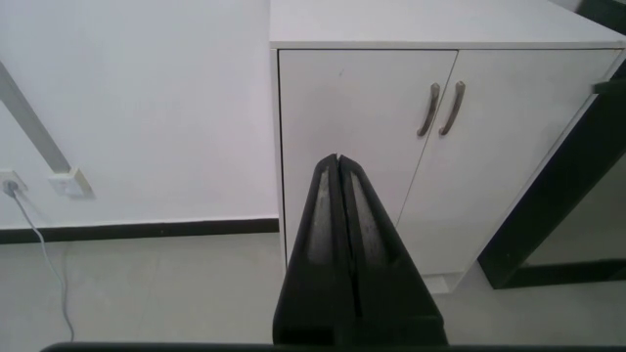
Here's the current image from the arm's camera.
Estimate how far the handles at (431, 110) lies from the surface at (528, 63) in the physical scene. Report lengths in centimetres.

It's about 15.0 cm.

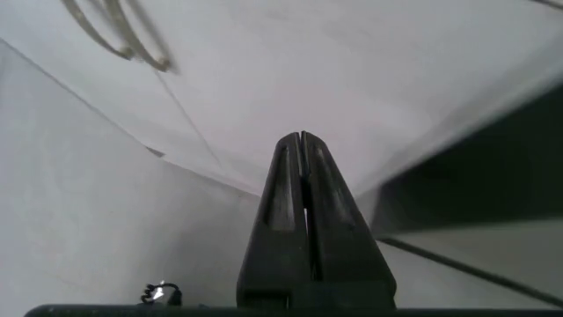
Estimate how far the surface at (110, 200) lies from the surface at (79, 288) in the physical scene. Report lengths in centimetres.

It's about 28.4 cm.

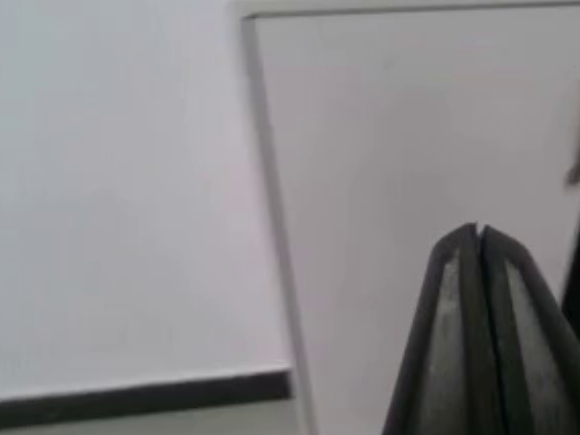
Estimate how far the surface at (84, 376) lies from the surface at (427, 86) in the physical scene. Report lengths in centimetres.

It's about 82.2 cm.

